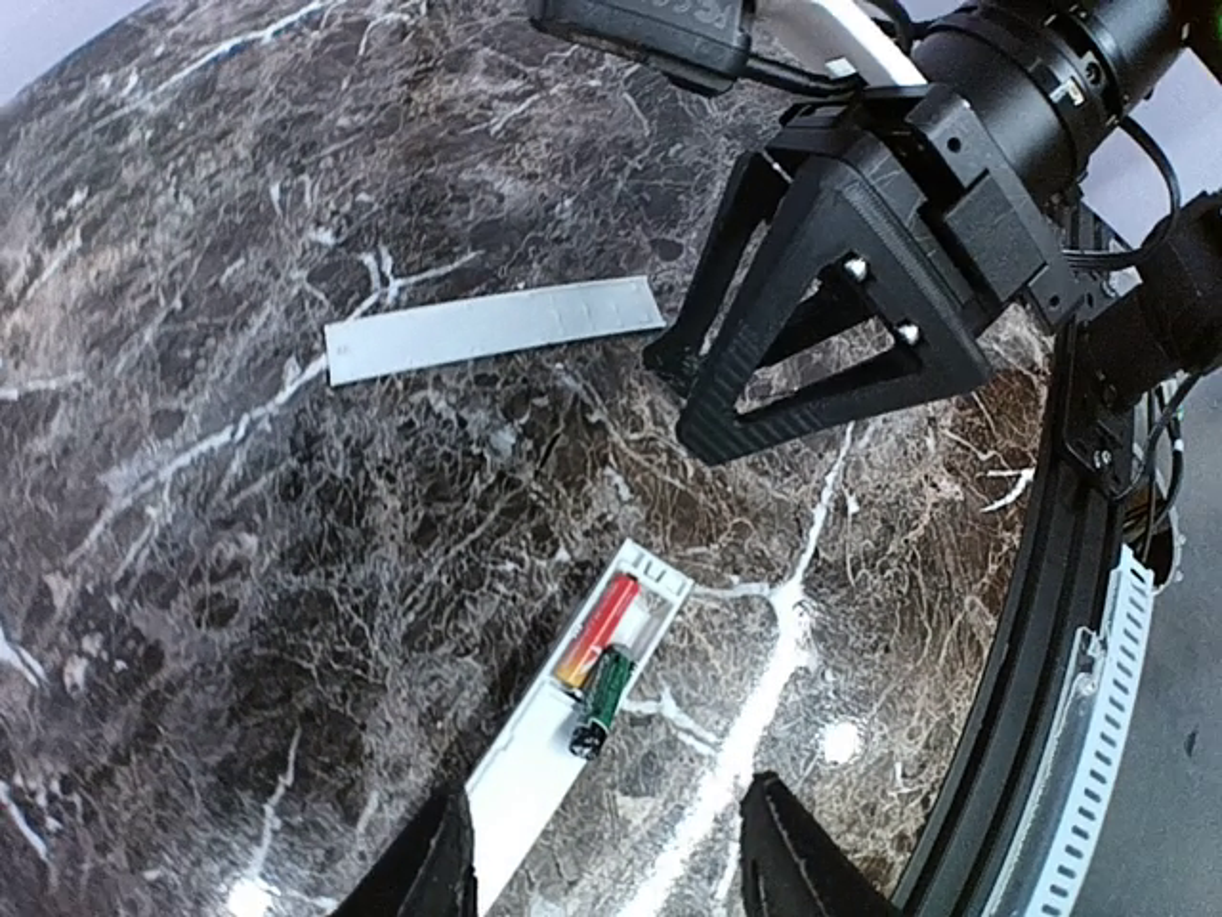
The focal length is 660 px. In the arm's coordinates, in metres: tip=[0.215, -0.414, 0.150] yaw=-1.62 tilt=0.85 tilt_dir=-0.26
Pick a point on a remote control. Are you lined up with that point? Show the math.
Remote control: at (531, 788)
Spot straight below the gripper: (530, 766)
Error right in the image: about 0.000 m
Error up in the image: about -0.007 m
Image right, in the arm's axes = (cos(yaw), sin(yaw)) = (cos(-1.62), sin(-1.62)) = (-0.049, -0.999)
Image up, in the arm's axes = (-sin(yaw), cos(yaw)) = (0.999, -0.049)
Move = error right * image right + error up * image up = 0.000 * (-0.049, -0.999) + (-0.007) * (0.999, -0.049) = (-0.007, 0.000) m
Goal = tip + move = (0.215, -0.414) + (-0.007, 0.000) = (0.208, -0.414) m
Length of the move = sqrt((-0.007)^2 + 0.000^2) = 0.007 m
Lined up (within 0.02 m)? 0.007 < 0.02, so yes
